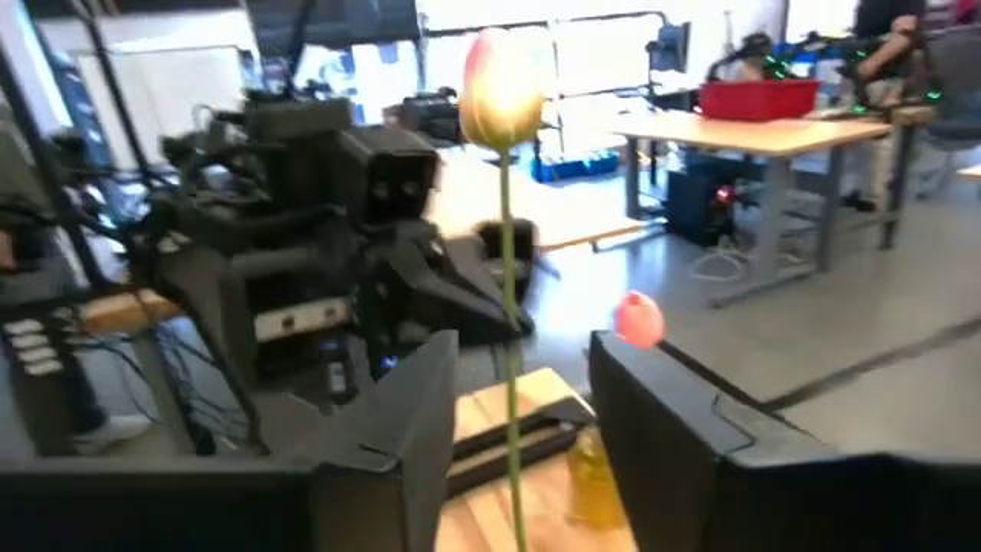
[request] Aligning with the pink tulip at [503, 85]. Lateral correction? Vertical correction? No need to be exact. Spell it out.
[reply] Left: zero centimetres, then up: six centimetres.
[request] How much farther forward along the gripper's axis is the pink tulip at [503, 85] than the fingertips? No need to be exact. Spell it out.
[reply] Eleven centimetres.
